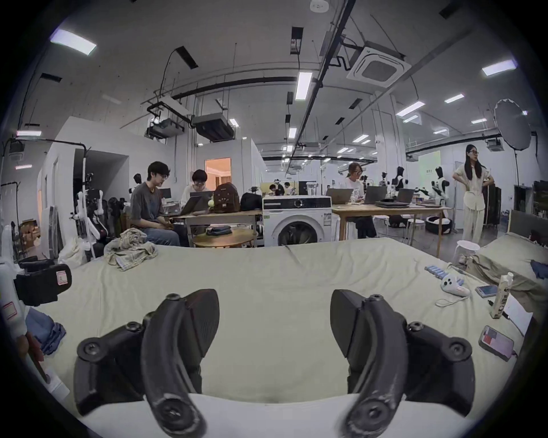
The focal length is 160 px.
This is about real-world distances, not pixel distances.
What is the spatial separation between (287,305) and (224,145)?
6.481 metres

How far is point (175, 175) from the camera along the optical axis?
17.057 feet

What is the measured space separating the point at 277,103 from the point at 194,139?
3.720 m

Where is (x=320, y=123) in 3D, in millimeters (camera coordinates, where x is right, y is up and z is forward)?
(2279, 4729, 6942)

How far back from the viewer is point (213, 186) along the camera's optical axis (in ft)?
19.993

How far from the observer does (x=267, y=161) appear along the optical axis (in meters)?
7.546

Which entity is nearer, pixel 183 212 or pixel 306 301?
pixel 306 301

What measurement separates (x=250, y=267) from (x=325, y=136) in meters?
8.406

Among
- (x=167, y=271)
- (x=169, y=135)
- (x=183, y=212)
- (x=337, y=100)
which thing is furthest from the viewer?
(x=337, y=100)

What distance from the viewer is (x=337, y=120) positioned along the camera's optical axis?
6.701 m

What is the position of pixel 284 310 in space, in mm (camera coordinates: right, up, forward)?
(29, -248, 393)

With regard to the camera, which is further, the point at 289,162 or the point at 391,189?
the point at 289,162

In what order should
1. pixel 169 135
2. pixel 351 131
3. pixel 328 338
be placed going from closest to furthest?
pixel 328 338
pixel 169 135
pixel 351 131

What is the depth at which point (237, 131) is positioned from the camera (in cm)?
654.3

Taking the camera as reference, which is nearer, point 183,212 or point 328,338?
point 328,338

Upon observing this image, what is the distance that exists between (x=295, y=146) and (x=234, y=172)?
3292mm

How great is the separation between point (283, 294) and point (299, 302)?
0.210 feet

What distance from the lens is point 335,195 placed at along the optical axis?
162.3cm

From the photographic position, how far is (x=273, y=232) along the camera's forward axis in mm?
1353

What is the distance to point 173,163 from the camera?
511.5cm

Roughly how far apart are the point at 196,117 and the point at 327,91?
16.301 feet

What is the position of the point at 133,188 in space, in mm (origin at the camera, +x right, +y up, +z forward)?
(-3045, 658, 2598)

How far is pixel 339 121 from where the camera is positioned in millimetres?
6709
